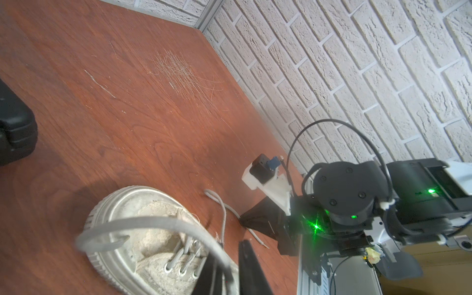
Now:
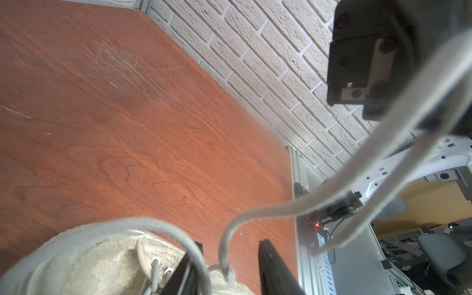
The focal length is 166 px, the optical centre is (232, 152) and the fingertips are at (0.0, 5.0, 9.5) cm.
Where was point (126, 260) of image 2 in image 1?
[168, 220]
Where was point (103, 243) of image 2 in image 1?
[157, 203]
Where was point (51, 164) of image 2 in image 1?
[122, 135]
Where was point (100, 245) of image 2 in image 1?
[155, 203]
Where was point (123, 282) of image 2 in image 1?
[162, 239]
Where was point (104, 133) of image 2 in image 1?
[160, 122]
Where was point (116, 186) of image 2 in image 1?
[162, 165]
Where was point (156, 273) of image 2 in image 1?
[188, 240]
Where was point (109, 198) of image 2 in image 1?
[156, 173]
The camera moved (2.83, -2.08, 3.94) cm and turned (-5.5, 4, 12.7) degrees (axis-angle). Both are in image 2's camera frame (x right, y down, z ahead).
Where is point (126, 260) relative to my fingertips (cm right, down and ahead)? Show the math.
Match in image 1: (168, 220)
Lens distortion: small
Without the rotation = (168, 220) rotated by (5.5, -4, -12.7) degrees = (172, 217)
Parallax in x = 172 - 126 = 46 px
Pixels from centre = 172 - 232 = -60 px
Depth = (focal length * move right - pixels from centre * move ahead) / parallax = (166 * 2.83 - (-60) * 3.94) / 46 = (469.78 - (-236.4)) / 46 = 706.18 / 46 = 15.4 cm
Right of the camera ≈ -10.0 cm
Down from the camera ≈ 9.5 cm
From the fingertips = (right, down, depth) - fingertips = (-10.0, 9.5, 15.4) - (0.0, 5.0, 9.5) = (-10.0, 4.5, 5.9) cm
Would closing now pinch that exact spot? no
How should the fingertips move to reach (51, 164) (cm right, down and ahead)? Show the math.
Match in image 1: (122, 135)
Lens distortion: small
Without the rotation = (122, 135) rotated by (5.5, -4, -12.7) degrees = (101, 145)
Parallax in x = 101 - 51 = 50 px
Pixels from centre = 101 - 232 = -131 px
Depth = (focal length * move right - pixels from centre * move ahead) / parallax = (166 * 2.83 - (-131) * 3.94) / 50 = (469.78 - (-516.14)) / 50 = 985.92 / 50 = 19.7 cm
Right of the camera ≈ -21.7 cm
Down from the camera ≈ 1.3 cm
From the fingertips = (right, down, depth) - fingertips = (-21.7, 1.3, 19.7) - (0.0, 5.0, 9.5) = (-21.7, -3.7, 10.2) cm
Would closing now pinch that exact spot? no
